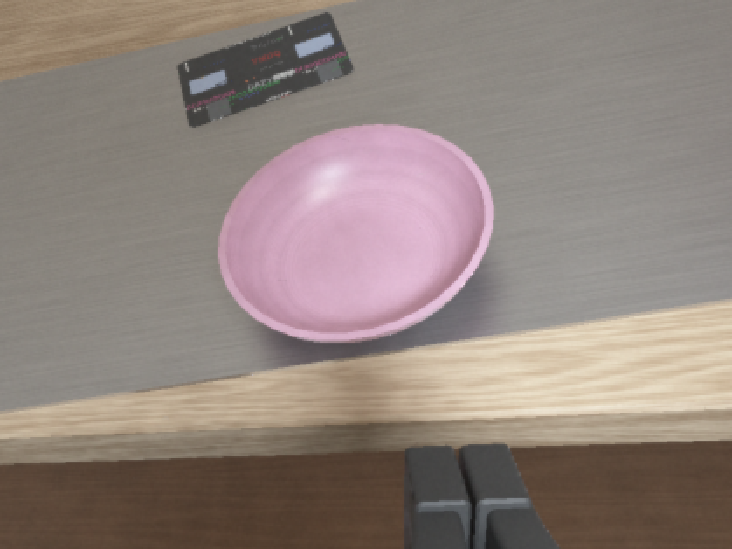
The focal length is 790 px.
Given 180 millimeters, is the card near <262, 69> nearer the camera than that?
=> no
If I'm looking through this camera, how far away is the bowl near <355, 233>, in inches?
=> The depth is 12.9 inches.
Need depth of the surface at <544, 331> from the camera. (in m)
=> 0.289 meters from the camera.
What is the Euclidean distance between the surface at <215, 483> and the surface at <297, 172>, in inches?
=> Roughly 40.5 inches.
